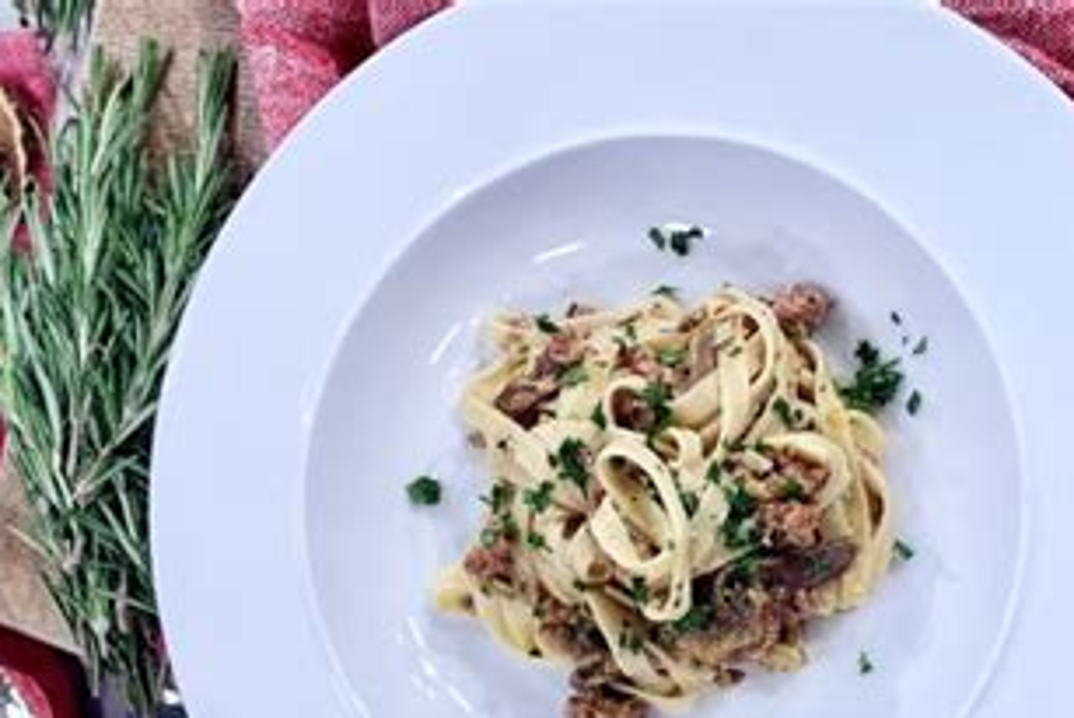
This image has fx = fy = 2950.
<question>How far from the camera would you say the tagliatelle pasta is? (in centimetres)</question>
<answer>78.0 centimetres.</answer>
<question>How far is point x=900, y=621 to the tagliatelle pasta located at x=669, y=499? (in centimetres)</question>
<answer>7.4 centimetres.</answer>
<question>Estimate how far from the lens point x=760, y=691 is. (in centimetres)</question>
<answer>80.9 centimetres.</answer>
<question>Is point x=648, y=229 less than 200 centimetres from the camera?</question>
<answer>Yes.</answer>
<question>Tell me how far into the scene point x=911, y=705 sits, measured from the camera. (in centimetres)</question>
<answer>79.3 centimetres.</answer>
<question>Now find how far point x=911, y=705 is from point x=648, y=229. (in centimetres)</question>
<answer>14.8 centimetres.</answer>
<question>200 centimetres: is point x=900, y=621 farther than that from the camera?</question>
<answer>No.</answer>
